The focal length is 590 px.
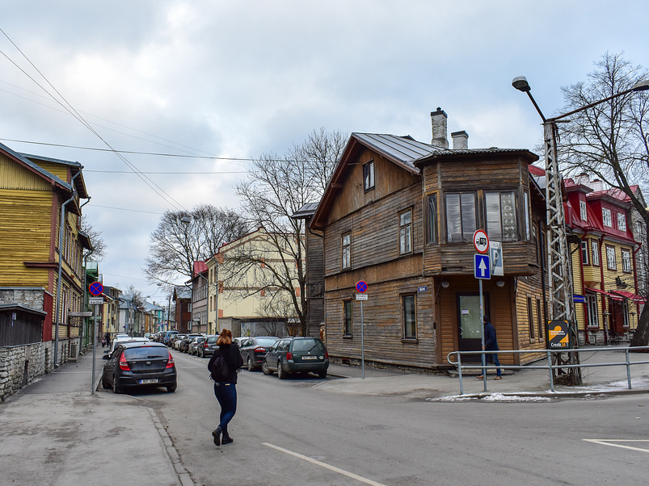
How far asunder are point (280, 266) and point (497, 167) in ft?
120

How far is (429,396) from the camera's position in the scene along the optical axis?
14.1 meters

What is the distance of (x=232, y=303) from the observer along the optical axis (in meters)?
55.4

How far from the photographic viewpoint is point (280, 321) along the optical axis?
4954cm

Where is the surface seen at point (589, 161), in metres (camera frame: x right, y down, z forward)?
(11.92, -3.70, 26.91)

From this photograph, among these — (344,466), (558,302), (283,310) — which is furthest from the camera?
(283,310)

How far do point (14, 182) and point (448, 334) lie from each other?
17.9 m

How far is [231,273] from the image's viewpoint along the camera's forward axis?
3813cm

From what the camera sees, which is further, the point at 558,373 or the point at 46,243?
the point at 46,243

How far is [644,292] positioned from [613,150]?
54.0ft

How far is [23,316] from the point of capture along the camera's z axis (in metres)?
16.3

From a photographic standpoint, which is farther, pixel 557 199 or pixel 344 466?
pixel 557 199

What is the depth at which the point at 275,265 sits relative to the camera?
182 ft

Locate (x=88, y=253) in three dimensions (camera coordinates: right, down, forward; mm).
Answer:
(-19706, 844, 48429)

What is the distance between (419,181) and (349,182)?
6.65 metres

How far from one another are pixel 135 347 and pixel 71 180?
12.8 m

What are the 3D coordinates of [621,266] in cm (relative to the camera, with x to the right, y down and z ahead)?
(1966, 158, 3975)

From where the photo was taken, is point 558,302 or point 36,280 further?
point 36,280

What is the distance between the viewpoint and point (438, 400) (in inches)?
534

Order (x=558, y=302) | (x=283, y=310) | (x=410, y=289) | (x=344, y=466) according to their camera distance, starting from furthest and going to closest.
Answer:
(x=283, y=310) → (x=410, y=289) → (x=558, y=302) → (x=344, y=466)

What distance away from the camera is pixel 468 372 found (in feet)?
62.1

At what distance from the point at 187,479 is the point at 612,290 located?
37.1 m

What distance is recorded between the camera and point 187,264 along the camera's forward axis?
188 ft
